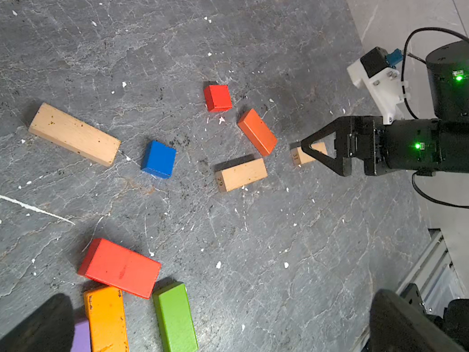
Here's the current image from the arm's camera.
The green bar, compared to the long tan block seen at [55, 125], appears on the right side in the image.
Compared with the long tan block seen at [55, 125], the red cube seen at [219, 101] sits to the right in the photo.
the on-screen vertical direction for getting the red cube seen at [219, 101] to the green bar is down
